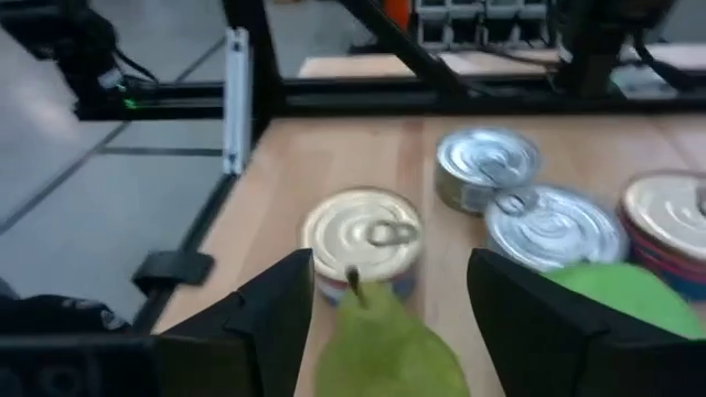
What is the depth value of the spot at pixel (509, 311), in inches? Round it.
3 in
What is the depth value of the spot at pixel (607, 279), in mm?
159 mm
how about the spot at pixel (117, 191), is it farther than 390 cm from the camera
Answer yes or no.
No
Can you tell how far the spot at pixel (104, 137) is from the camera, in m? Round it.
2.04 m
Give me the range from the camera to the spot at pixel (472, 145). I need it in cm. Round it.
31 cm
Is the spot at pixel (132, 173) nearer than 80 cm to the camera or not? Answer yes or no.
No
